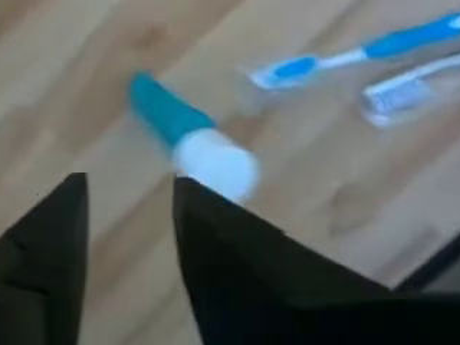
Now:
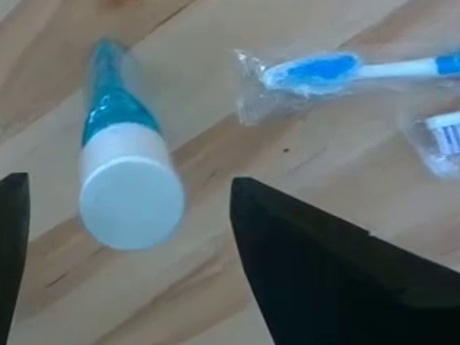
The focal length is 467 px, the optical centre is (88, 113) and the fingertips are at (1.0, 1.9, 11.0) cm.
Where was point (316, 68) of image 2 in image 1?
[291, 69]
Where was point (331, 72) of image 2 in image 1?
[300, 69]
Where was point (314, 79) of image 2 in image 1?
[290, 76]
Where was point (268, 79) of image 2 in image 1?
[259, 82]
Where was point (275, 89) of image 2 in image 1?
[266, 88]
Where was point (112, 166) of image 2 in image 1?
[209, 155]
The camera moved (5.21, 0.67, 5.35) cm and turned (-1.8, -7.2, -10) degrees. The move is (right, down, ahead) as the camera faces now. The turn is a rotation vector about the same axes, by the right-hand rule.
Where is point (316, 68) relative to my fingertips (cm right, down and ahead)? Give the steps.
In image 1: (291, 69)
Lens distortion: small
Without the rotation = (291, 69) rotated by (1.8, 7.2, 10) degrees = (372, 95)
Parallax in x = 372 - 316 = 56 px
Pixels from centre = 372 - 88 = 284 px
Depth = (focal length × move right - pixels from centre × move ahead) / parallax = (467 × 5.21 - 284 × 5.35) / 56 = (2433.07 - 1519.4) / 56 = 913.67 / 56 = 16.3 cm
Right of the camera = (x - centre x) × depth / focal length = (316 - 88) × 16.3 / 467 = 8.0 cm
Down from the camera = (y - centre y) × depth / focal length = (68 - 113) × 16.3 / 467 = -1.6 cm
Offset = (right, down, depth) - fingertips = (8.0, -1.6, 16.3) - (1.0, 1.9, 11.0) = (7.0, -3.5, 5.3) cm
Would the fingertips close on that exact spot? no
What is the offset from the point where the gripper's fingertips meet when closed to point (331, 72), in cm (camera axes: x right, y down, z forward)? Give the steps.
In image 1: (300, 69)
Lens distortion: small
Without the rotation = (300, 69) rotated by (1.8, 7.2, 10) degrees = (382, 96)
Parallax in x = 382 - 331 = 51 px
Pixels from centre = 382 - 88 = 294 px
Depth = (focal length × move right - pixels from centre × move ahead) / parallax = (467 × 5.21 - 294 × 5.35) / 51 = (2433.07 - 1572.9) / 51 = 860.17 / 51 = 16.9 cm
Right of the camera = (x - centre x) × depth / focal length = (331 - 88) × 16.9 / 467 = 8.8 cm
Down from the camera = (y - centre y) × depth / focal length = (72 - 113) × 16.9 / 467 = -1.5 cm
Offset = (right, down, depth) - fingertips = (8.8, -1.5, 16.9) - (1.0, 1.9, 11.0) = (7.8, -3.4, 5.9) cm
Would the fingertips close on that exact spot? no
